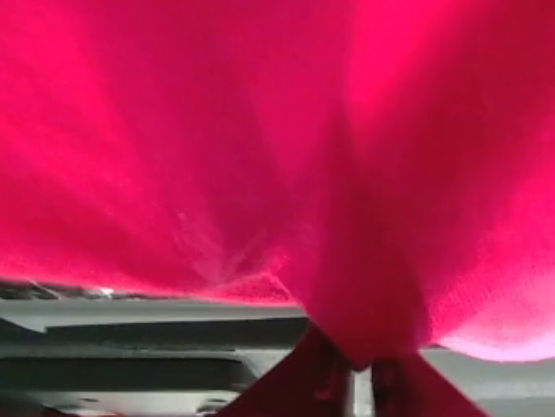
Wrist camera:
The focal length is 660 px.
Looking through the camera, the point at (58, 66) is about 7.9 centimeters away.
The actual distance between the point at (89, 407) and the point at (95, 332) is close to 4.4 centimeters.
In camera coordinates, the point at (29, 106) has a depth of 8.3 centimeters.
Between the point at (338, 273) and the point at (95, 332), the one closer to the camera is the point at (338, 273).
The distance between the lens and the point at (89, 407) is 22.3 centimeters.
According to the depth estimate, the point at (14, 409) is 22.1 centimeters from the camera.
